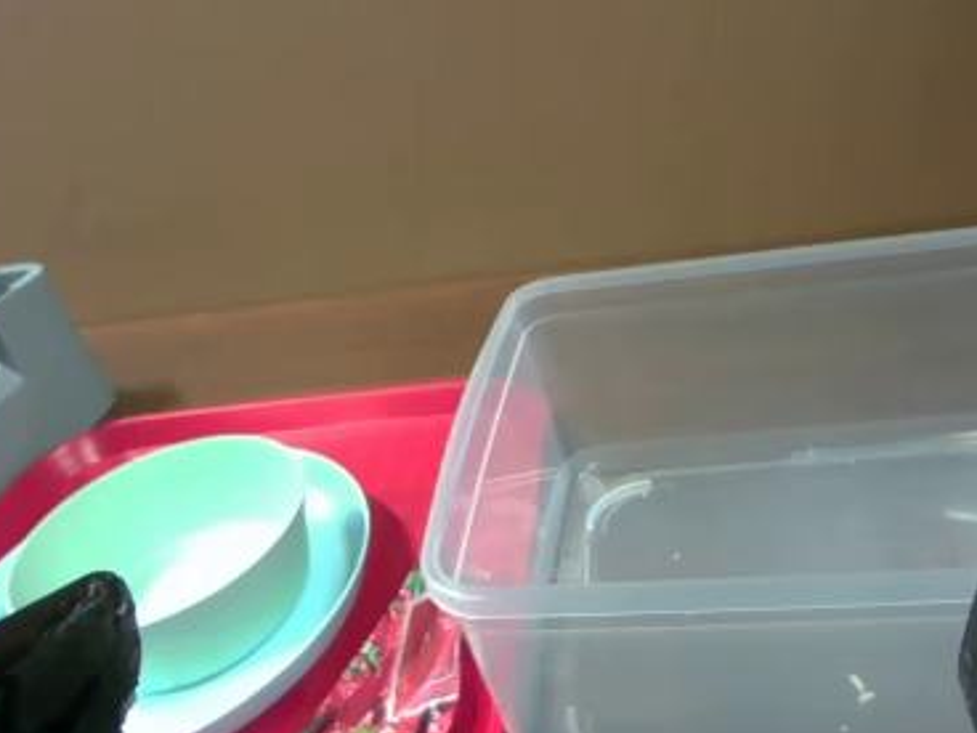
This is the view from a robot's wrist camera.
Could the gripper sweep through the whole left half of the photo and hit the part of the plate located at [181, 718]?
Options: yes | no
yes
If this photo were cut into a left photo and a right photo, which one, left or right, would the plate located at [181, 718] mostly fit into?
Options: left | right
left
